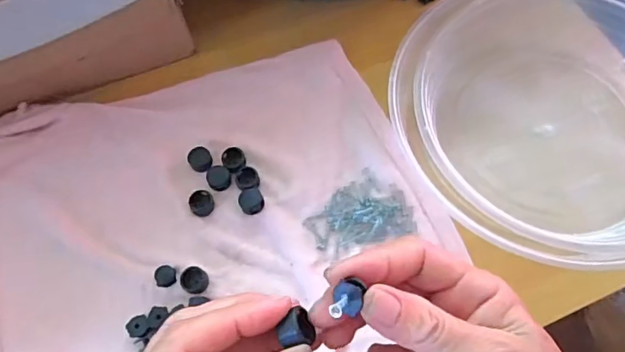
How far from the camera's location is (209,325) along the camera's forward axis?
0.19 metres

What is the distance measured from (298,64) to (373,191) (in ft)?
0.39

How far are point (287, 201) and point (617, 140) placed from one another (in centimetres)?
25.3

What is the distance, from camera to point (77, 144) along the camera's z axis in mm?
374

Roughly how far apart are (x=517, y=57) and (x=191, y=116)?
0.26m

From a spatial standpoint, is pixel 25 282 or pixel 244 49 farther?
pixel 244 49

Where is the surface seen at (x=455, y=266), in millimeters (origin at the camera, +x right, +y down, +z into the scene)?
(65, 41, 231)

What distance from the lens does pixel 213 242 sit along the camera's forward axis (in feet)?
1.14

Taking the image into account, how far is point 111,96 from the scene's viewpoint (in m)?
0.39

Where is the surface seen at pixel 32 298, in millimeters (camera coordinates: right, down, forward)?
(-188, 82, 335)

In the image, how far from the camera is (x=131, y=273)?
0.34 m

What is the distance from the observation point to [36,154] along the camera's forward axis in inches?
14.58

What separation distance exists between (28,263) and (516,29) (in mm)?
399

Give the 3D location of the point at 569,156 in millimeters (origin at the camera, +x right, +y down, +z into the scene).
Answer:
(194, -14, 385)

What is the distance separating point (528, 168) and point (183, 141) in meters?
0.26

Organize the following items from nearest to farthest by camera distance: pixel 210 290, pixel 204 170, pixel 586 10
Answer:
pixel 210 290 → pixel 204 170 → pixel 586 10

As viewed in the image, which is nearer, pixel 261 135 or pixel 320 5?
pixel 261 135

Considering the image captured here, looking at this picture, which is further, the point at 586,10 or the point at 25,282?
the point at 586,10

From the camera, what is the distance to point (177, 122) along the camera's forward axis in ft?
1.25

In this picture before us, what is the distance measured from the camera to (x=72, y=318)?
331 mm

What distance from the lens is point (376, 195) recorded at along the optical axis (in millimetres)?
365

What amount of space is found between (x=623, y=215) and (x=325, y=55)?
0.801 feet

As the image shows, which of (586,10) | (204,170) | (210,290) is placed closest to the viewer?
(210,290)
